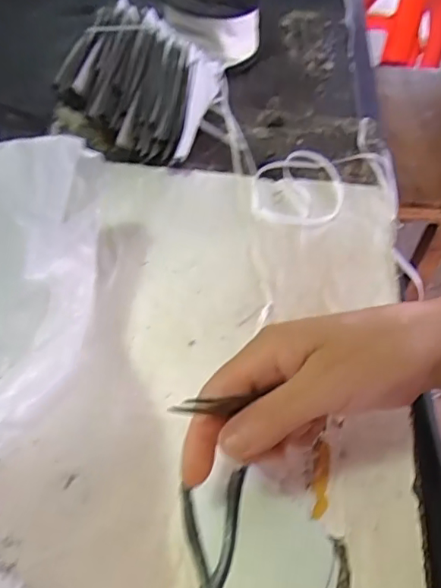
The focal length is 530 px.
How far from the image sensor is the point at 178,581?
0.273m

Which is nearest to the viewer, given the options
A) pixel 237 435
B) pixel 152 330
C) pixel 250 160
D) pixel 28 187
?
pixel 237 435

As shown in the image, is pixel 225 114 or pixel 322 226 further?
pixel 225 114

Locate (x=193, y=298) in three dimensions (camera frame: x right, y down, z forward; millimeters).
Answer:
(-20, 5, 394)

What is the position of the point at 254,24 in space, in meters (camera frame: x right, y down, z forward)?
(0.034, -0.253, 0.545)

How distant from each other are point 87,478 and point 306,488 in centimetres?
13.0

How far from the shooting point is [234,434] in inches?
9.72

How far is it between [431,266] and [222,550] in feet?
2.549

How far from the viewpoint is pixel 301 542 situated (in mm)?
285

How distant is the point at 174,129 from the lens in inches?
17.31

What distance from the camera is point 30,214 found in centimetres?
30.0

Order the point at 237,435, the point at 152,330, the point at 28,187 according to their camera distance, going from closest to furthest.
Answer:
the point at 237,435
the point at 28,187
the point at 152,330

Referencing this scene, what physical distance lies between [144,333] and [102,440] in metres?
0.082

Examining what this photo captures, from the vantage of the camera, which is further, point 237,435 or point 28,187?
point 28,187

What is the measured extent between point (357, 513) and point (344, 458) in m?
0.034

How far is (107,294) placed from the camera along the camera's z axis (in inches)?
15.19

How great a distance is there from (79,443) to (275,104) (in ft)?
1.208

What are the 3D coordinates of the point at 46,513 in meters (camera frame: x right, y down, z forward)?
(-0.099, 0.125, 0.295)

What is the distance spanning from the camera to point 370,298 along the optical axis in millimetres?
393

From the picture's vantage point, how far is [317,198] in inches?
17.62

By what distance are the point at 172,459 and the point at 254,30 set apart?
430 millimetres

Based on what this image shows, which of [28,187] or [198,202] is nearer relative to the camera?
[28,187]

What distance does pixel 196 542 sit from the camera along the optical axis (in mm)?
286
